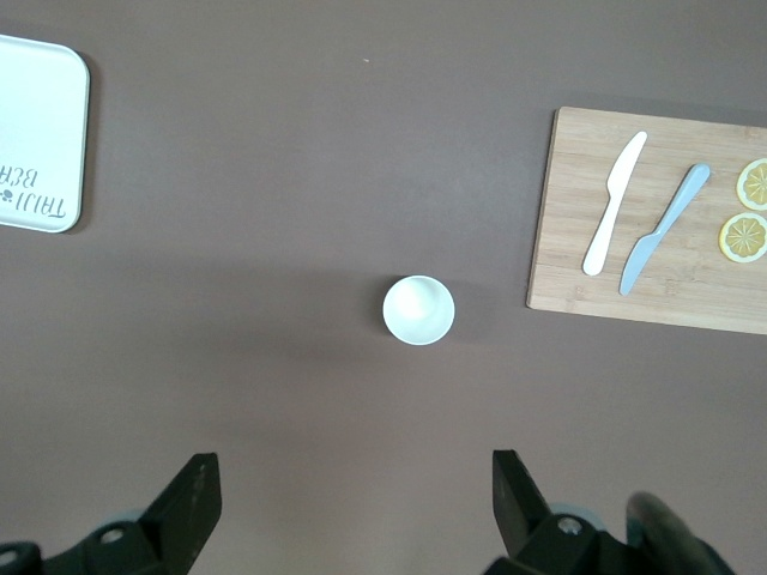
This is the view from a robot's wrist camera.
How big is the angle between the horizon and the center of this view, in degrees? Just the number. 82
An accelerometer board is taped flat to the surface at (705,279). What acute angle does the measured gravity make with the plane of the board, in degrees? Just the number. 89
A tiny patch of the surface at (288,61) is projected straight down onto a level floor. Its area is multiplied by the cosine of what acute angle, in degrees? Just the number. 0
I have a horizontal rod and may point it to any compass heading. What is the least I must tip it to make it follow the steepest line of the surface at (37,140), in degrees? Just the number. 0
